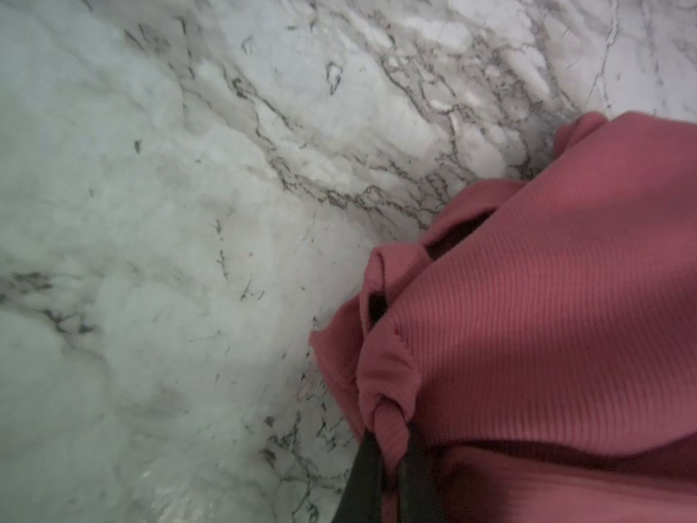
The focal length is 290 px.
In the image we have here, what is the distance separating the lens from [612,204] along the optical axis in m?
0.090

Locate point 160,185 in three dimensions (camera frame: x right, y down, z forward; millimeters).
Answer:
(-68, -26, 119)

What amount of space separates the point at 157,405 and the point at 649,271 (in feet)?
0.533

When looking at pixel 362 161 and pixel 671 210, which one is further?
pixel 362 161

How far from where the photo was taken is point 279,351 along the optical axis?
0.112m

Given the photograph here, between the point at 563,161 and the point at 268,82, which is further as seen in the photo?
the point at 268,82

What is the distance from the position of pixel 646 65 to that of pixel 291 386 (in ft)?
0.962

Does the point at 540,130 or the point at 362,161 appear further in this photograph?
the point at 540,130

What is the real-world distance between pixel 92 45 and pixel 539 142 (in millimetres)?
204

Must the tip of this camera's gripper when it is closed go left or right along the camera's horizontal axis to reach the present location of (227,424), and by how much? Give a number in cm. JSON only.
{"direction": "left", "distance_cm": 5.3}

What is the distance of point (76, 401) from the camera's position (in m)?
0.102

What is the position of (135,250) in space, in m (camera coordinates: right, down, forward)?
(-0.073, -0.003, 0.113)

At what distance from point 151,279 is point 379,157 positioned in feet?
0.327

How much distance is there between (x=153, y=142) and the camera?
122 mm

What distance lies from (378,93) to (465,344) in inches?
4.60

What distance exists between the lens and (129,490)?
0.322ft

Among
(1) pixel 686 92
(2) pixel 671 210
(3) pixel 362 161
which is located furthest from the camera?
(1) pixel 686 92

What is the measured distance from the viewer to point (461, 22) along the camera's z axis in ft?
0.524

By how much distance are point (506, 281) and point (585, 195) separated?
0.148 ft

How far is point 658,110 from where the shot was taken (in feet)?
0.569

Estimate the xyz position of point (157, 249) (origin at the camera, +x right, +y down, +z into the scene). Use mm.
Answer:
(-67, -4, 114)

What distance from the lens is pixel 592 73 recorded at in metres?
0.170

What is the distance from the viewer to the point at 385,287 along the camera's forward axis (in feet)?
0.303

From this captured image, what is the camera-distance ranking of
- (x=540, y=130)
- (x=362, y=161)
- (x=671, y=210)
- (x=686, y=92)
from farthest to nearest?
(x=686, y=92) > (x=540, y=130) > (x=362, y=161) > (x=671, y=210)

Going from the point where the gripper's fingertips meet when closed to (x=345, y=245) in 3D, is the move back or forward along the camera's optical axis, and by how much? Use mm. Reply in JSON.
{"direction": "forward", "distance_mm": 32}

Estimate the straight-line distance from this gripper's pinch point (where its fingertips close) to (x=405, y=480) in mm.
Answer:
28

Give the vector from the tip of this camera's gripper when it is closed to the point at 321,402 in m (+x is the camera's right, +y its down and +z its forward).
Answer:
(-0.021, -0.004, 0.018)
